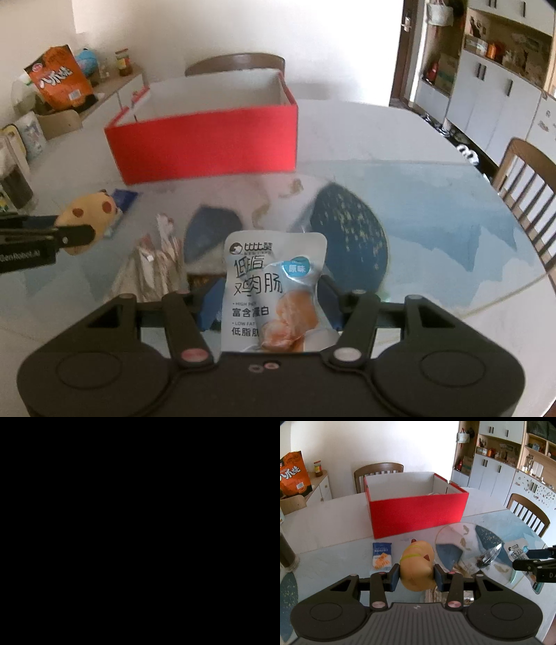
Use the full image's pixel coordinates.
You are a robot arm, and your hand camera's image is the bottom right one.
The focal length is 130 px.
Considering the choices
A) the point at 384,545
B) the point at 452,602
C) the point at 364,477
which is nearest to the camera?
the point at 452,602

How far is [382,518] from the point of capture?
0.938 ft

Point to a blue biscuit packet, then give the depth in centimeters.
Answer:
[381,557], 26.1 centimeters

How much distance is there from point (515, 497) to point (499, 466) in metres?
1.38

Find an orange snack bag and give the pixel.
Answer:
(294, 472)

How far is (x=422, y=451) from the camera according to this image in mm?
1064

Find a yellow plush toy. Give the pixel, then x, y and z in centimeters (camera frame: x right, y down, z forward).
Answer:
[418,565], at (0.2, 3.0, 13.1)

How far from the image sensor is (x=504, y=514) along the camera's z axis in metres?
0.51

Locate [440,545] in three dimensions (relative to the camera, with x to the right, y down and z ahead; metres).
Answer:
(0.059, 0.025, 0.322)

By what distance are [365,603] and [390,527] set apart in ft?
0.61

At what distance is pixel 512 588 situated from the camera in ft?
0.75

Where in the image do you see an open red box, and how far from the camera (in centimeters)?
(416,507), 30.2 centimeters

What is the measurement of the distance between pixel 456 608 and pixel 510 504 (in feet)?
3.95

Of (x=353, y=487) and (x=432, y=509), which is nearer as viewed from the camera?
(x=432, y=509)

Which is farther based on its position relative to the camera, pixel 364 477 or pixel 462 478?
pixel 462 478

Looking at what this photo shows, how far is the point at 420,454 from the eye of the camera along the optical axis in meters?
1.08

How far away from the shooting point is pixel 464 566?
279 mm

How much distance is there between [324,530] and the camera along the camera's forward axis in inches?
12.84

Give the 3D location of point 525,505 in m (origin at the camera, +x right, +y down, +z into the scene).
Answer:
(0.926, -0.260, 0.784)

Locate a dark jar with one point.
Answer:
(285, 550)

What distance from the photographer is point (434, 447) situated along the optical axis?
3.495ft

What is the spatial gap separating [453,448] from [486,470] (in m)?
1.30
